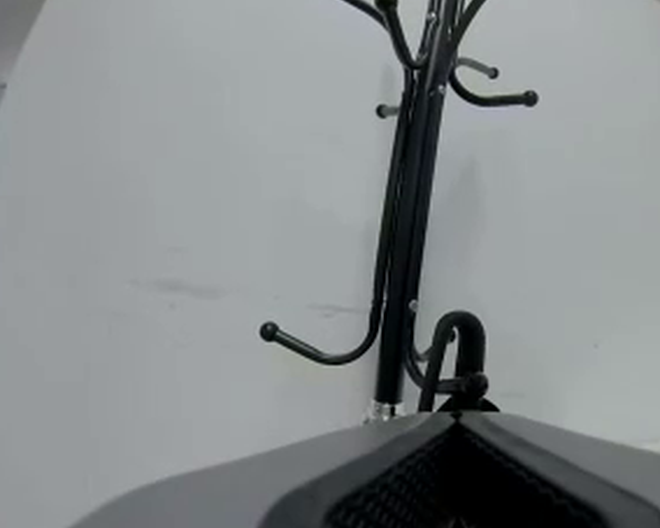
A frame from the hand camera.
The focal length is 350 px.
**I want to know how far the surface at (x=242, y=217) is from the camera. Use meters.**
0.751 meters

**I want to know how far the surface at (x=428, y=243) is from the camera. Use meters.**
0.709 meters

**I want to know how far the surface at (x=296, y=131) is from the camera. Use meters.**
0.750 meters

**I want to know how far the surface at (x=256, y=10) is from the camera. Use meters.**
0.783 meters

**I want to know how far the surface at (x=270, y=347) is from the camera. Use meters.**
0.729 meters

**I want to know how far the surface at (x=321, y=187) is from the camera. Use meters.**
0.736 meters

